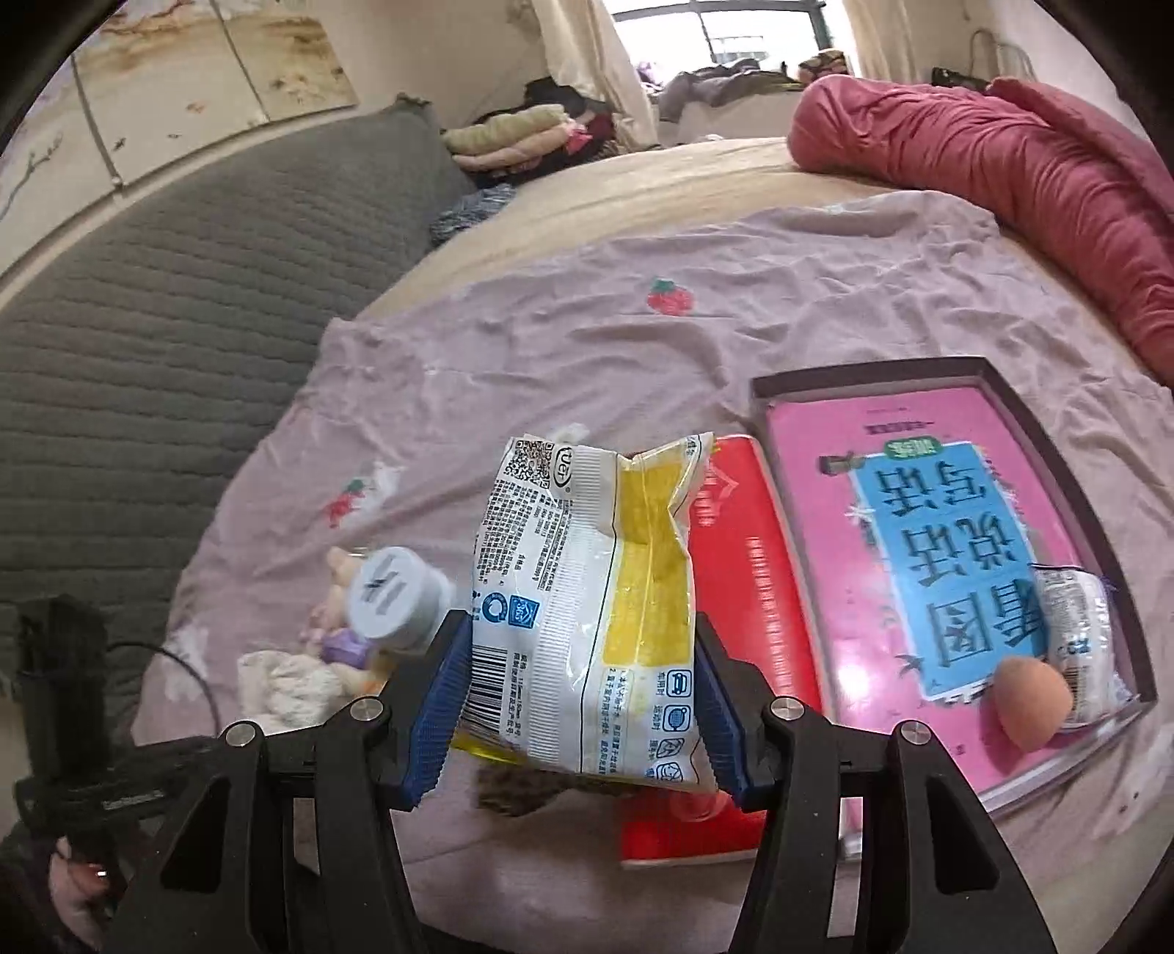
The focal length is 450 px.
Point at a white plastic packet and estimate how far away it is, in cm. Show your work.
Location: (580, 558)
Opposite edges: (472, 603), (694, 609)
Span in the image = sqrt((694 - 472)**2 + (609 - 603)**2) = 222 px
Actual span ~ 5.6 cm
Depth = focal length * actual span / span in the image = 450 * 5.6 / 222 = 11.4 cm
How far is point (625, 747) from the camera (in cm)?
9.4
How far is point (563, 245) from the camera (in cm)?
73.0
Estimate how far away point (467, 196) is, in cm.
139.0
